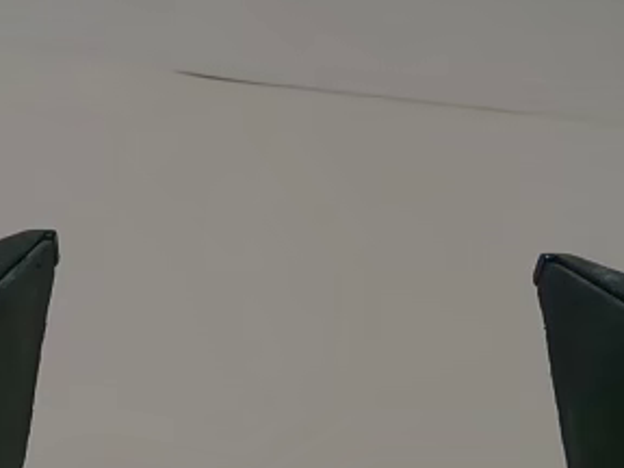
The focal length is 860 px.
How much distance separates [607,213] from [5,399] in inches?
10.82

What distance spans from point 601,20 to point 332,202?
0.247 metres

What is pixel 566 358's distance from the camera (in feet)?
0.378

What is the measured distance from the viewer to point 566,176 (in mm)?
348

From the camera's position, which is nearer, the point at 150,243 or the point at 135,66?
the point at 150,243

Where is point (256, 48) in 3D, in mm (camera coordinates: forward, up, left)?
(438, 95, 29)

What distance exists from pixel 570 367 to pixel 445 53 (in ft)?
1.143

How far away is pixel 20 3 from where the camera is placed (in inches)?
18.67

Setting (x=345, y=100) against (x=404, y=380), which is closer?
(x=404, y=380)

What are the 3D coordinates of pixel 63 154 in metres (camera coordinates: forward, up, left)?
(0.341, 0.032, 0.101)

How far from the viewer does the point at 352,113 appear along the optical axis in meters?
0.383

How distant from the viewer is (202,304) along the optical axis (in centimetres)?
26.9

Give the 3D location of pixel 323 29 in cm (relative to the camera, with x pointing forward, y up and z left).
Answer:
(46.1, 11.0, -0.6)

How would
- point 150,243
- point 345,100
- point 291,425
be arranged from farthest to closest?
point 345,100 > point 150,243 > point 291,425

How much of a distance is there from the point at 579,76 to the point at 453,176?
124mm

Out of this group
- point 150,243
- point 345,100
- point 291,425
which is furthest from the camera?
point 345,100

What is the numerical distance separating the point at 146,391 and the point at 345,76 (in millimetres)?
222

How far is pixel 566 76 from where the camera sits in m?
0.424

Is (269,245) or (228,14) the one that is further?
(228,14)

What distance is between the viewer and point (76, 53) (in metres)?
0.423

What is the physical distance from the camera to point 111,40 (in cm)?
43.8

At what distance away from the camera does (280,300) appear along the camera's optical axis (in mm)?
274

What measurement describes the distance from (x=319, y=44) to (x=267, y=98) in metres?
0.069
